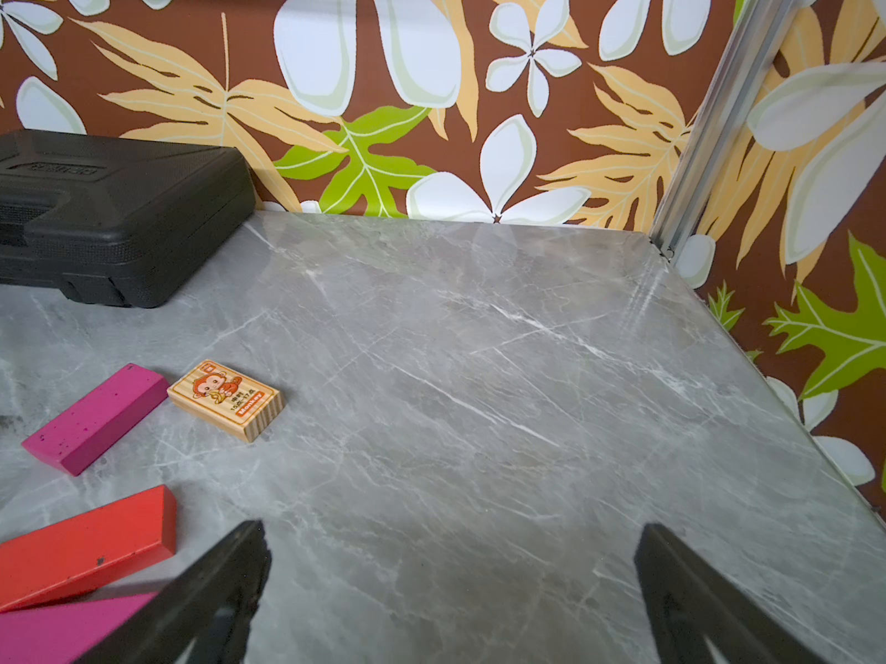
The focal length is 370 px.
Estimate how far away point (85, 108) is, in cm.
40.0
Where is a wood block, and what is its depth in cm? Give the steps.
Pixel: (85, 551)
Endpoints: (62, 521), (88, 591)
Apparent size = √((88 - 62)² + (591 - 521)²) = 75 px
True size ≈ 3.2 cm
Depth = focal length · true size / apparent size = 370 · 3.2 / 75 = 15.8 cm
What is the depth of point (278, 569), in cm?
17.5
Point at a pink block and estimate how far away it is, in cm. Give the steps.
Pixel: (103, 416)
Endpoints: (83, 398), (115, 441)
Apparent size = √((115 - 83)² + (441 - 398)²) = 54 px
True size ≈ 3.2 cm
Depth = focal length · true size / apparent size = 370 · 3.2 / 54 = 21.9 cm
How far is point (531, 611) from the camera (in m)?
0.17
